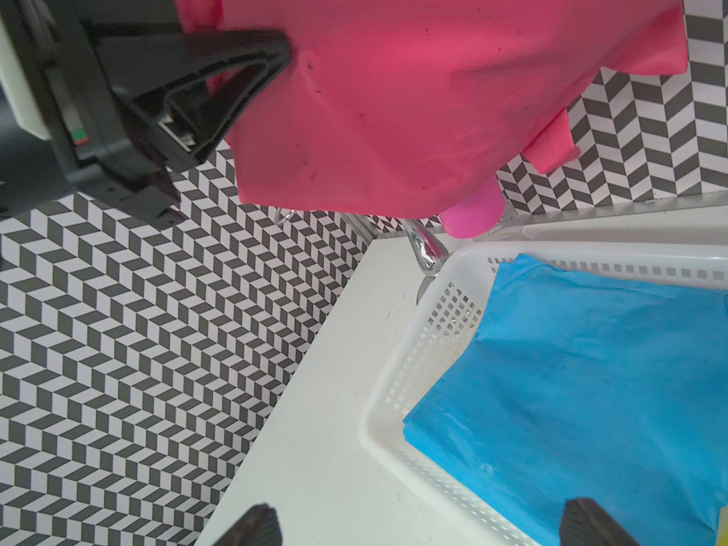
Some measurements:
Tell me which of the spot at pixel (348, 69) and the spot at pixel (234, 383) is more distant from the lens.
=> Ranking the spot at pixel (348, 69) and the spot at pixel (234, 383) by depth, the farther comes out as the spot at pixel (234, 383).
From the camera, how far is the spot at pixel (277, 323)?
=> The estimated depth of the spot at pixel (277, 323) from the camera is 75.3 cm.
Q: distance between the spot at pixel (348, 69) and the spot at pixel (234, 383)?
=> The distance separating the spot at pixel (348, 69) and the spot at pixel (234, 383) is roughly 63.7 cm.
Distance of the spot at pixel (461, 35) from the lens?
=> The spot at pixel (461, 35) lies at roughly 18.4 cm from the camera.
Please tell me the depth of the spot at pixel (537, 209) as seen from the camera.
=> Seen from the camera, the spot at pixel (537, 209) lies at a depth of 52.7 cm.
